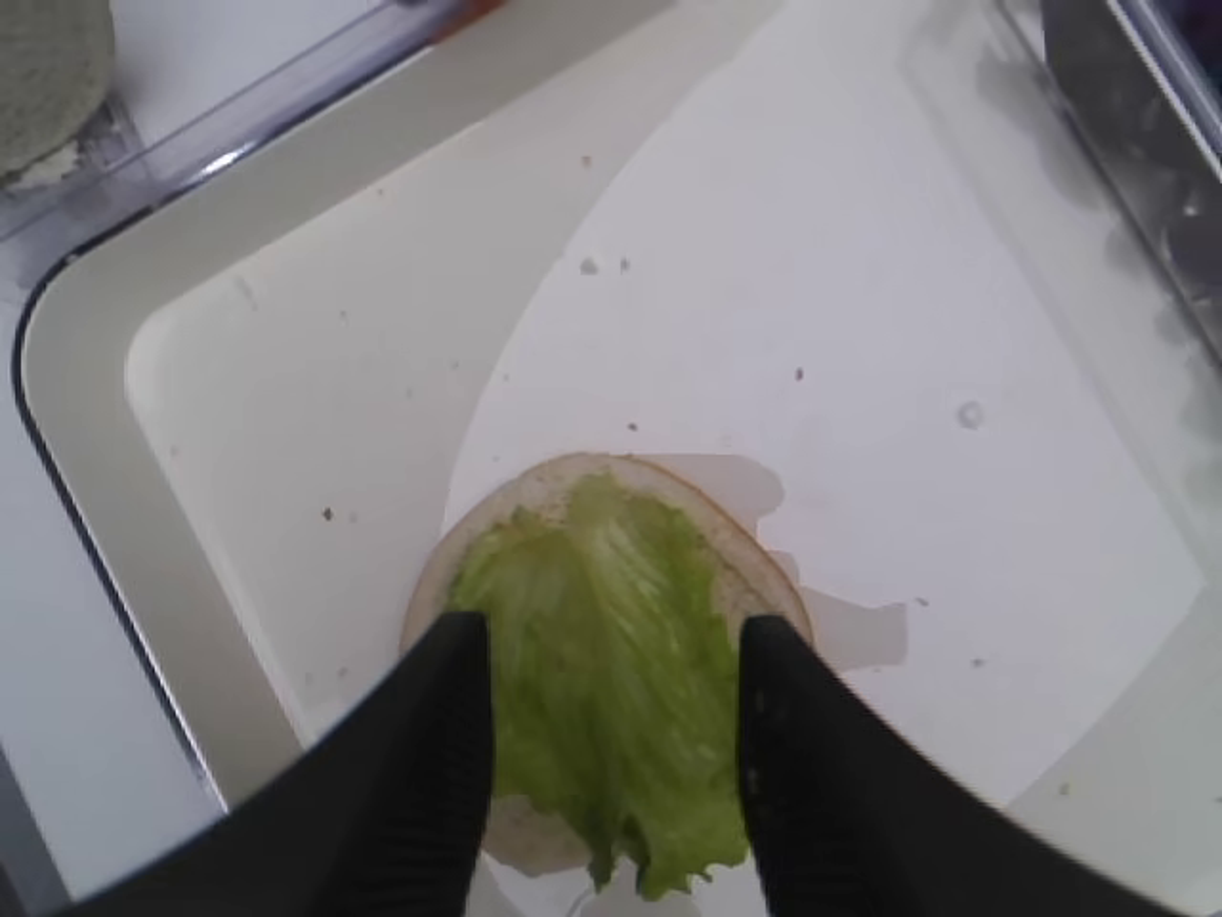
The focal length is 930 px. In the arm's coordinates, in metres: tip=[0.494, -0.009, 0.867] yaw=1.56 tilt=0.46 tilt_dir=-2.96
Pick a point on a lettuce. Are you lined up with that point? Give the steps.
Lettuce: at (608, 711)
Going straight down, the gripper lands at: (642, 578)
Offset right in the picture ≈ -0.007 m
Offset up in the picture ≈ -0.026 m
Picture right, in the arm's axes = (cos(yaw), sin(yaw)) = (cos(1.56), sin(1.56)) = (0.011, 1.000)
Picture up, in the arm's axes = (-sin(yaw), cos(yaw)) = (-1.000, 0.011)
Move = offset right × picture right + offset up × picture up = -0.007 × (0.011, 1.000) + (-0.026) × (-1.000, 0.011) = (0.026, -0.007) m
Goal = tip + move = (0.494, -0.009) + (0.026, -0.007) = (0.520, -0.016) m
Length of the move = √(0.026² + (-0.007)²) = 0.027 m
Lined up (within 0.02 m)? 0.027 ≥ 0.02, so no
